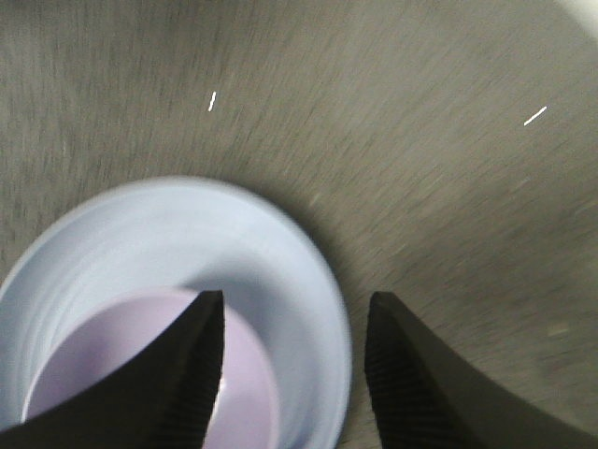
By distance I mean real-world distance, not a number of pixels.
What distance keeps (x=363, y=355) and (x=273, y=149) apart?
0.530 feet

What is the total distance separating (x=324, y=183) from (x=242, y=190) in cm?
6.1

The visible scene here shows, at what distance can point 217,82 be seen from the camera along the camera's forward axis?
0.366 metres

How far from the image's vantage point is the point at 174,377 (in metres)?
0.077

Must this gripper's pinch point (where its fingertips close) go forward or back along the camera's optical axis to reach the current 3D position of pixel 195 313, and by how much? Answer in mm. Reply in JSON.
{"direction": "back", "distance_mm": 19}

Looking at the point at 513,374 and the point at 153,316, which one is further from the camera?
the point at 513,374

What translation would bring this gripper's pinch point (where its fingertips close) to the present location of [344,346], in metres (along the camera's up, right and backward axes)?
(-0.056, 0.030, -0.166)

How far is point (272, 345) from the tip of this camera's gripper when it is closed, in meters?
0.193

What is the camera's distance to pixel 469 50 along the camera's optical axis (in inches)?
15.41

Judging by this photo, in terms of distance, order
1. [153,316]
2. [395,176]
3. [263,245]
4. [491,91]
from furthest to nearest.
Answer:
[491,91]
[395,176]
[263,245]
[153,316]

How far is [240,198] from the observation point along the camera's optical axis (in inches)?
12.86

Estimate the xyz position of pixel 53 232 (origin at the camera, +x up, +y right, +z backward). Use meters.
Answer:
(-0.016, -0.148, -0.288)

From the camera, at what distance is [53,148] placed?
13.40 inches

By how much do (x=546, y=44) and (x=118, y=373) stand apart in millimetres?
433

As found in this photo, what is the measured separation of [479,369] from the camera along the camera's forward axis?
1.041 ft

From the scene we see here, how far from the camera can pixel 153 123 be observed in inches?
13.84

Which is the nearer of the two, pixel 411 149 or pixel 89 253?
pixel 89 253

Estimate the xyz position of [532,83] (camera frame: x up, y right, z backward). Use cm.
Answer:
(10.1, 19.4, -38.6)

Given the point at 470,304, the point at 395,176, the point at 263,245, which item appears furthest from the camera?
the point at 395,176

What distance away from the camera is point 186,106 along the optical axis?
0.358 metres

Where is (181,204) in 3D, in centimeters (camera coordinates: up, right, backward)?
(0.2, -7.5, -30.8)

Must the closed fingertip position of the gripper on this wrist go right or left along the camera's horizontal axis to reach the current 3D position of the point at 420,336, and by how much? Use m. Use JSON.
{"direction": "right", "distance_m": 0.025}

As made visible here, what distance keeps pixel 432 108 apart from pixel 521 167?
8.3 cm

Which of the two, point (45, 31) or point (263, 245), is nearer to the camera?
point (263, 245)

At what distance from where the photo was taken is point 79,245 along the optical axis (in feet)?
0.975

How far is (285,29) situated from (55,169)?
0.681ft

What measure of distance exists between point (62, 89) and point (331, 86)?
205 mm
